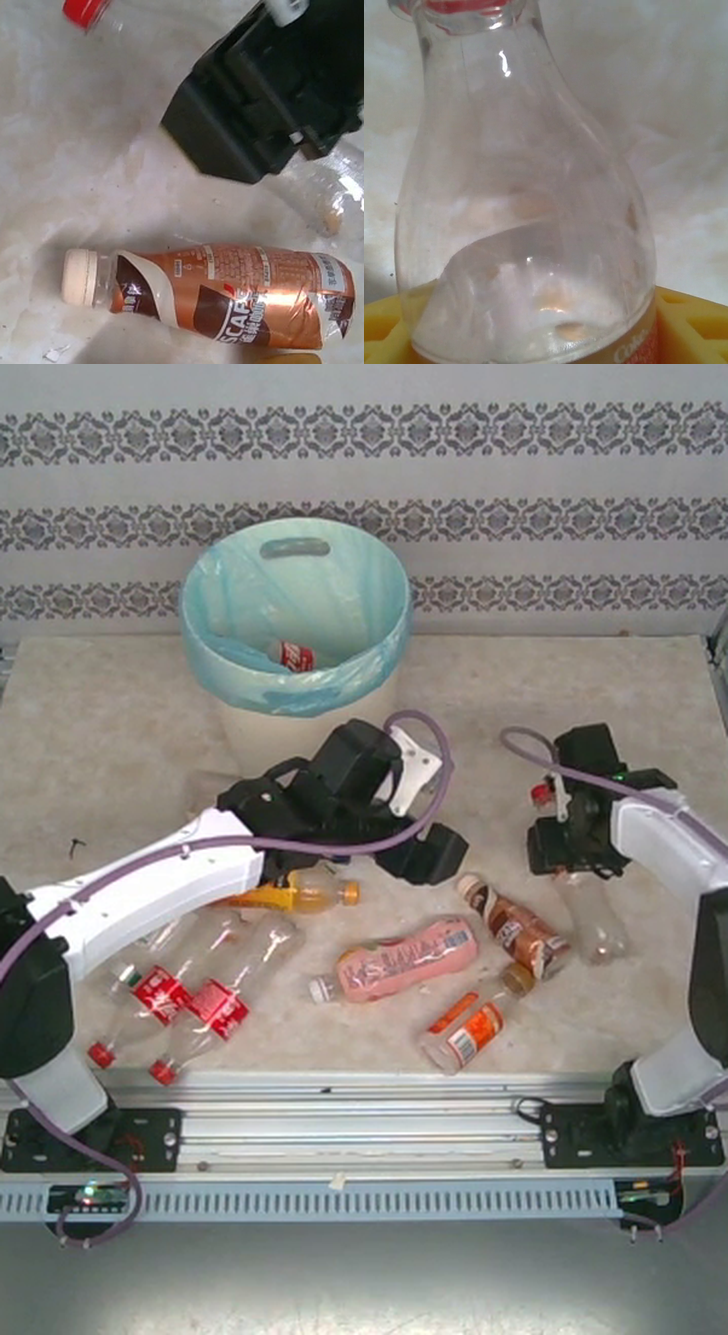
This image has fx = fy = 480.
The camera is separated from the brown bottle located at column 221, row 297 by 25.9 cm.
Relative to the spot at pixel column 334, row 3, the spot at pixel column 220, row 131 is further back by 3.0 cm.
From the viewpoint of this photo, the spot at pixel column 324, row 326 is 27.1 cm away.
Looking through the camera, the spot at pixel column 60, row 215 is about 29.4 cm away.
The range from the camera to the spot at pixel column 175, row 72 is 37.5 cm.
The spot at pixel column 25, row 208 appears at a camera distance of 28.7 cm.
